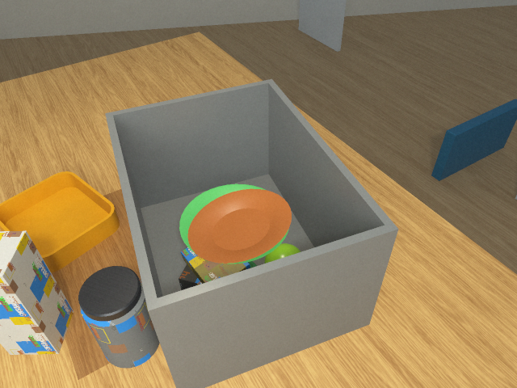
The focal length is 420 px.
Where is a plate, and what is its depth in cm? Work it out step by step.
Location: (239, 225)
Edges: (189, 242), (290, 209)
Apparent size = sqrt((290 - 189)^2 + (242 - 209)^2) = 106 px
Actual size ≈ 16.5 cm
Distance from the camera = focal length * actual size / apparent size = 420 * 16.5 / 106 = 65.4 cm
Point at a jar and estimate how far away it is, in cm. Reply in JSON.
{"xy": [119, 316], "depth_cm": 52.8}
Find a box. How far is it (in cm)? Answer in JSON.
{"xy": [29, 299], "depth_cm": 55.5}
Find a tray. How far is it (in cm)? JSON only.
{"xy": [60, 217], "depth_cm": 83.5}
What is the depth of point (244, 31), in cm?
369.5
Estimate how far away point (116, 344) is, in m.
0.562
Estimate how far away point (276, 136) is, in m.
0.804
